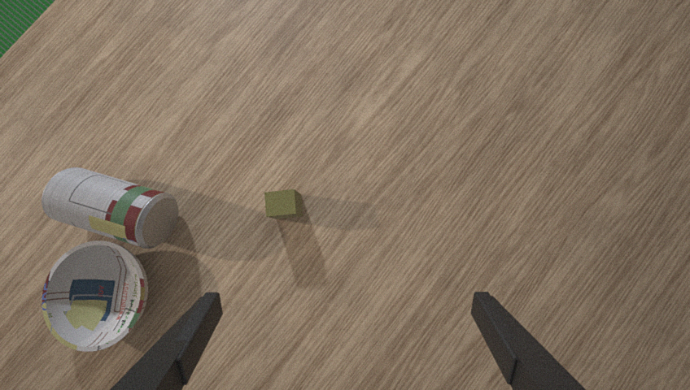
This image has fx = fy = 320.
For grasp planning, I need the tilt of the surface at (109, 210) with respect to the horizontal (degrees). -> 0
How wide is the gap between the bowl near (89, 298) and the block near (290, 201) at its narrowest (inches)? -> 6
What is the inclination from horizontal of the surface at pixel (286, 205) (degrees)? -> 0
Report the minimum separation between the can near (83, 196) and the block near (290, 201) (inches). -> 4
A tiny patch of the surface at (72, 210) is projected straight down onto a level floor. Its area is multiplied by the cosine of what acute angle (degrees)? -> 21
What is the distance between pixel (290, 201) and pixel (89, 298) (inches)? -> 11
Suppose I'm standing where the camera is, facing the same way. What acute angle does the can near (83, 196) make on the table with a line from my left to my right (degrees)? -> 16
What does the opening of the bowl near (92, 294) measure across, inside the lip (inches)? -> 4
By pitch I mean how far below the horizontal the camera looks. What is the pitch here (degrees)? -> 81
